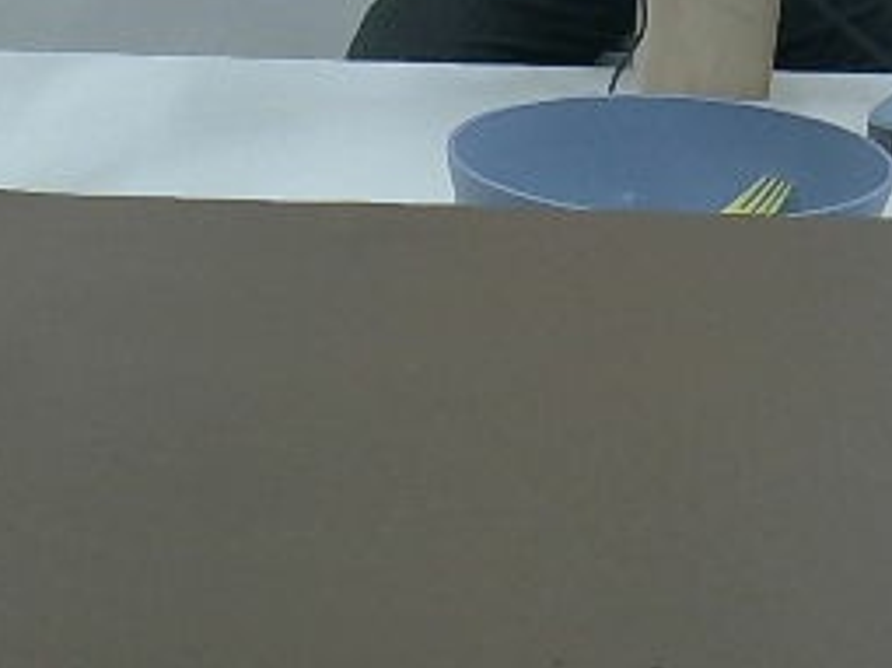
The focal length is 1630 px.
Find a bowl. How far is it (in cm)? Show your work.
Location: (610, 148)
Edge pixels: (449, 147), (889, 159)
Apparent size = √((889 - 449)² + (159 - 147)²) = 440 px
Physical size ≈ 19.7 cm
Distance from the camera = focal length × physical size / apparent size = 1630 × 19.7 / 440 = 73.0 cm
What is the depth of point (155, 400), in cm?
46.9
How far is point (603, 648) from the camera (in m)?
0.363
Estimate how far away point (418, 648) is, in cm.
36.1
